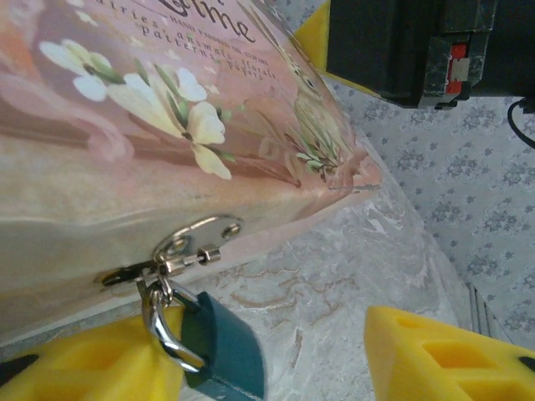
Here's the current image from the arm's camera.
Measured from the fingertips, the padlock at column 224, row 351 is 22 millimeters away.
